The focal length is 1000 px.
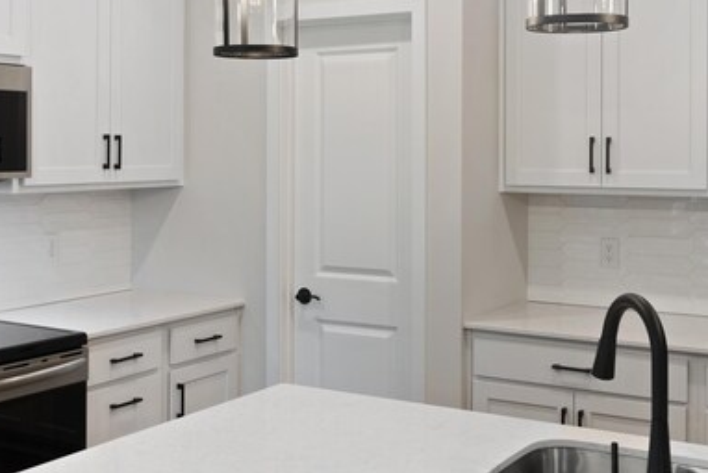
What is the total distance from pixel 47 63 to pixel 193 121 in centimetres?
80

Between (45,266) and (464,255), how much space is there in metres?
1.71

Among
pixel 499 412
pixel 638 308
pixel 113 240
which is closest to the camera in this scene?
pixel 638 308

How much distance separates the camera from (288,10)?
79.2 inches

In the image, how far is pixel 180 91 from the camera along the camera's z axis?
4303 mm

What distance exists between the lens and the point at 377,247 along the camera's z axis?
3.92 m

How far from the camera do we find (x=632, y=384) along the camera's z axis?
344cm

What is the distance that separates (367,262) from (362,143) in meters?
0.47

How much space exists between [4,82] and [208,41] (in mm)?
1068

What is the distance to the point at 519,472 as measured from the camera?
2081 mm

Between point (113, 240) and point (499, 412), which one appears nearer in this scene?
point (499, 412)

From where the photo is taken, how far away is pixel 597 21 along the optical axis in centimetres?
168

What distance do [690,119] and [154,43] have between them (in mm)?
2170

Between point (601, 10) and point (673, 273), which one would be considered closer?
point (601, 10)

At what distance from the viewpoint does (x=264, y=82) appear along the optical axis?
4096 mm

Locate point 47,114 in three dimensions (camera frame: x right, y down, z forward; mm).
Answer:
(-1143, -456, 3706)

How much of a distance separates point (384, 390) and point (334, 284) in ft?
1.51

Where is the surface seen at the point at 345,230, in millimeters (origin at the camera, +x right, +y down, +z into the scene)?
(-33, -23, 3987)

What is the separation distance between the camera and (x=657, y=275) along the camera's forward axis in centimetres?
399

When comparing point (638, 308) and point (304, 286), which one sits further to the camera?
point (304, 286)

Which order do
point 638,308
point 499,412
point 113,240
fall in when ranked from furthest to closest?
point 113,240 → point 499,412 → point 638,308

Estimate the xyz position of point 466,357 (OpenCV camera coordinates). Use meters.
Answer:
(0.42, 0.45, 3.74)

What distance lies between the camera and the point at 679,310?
3.95m
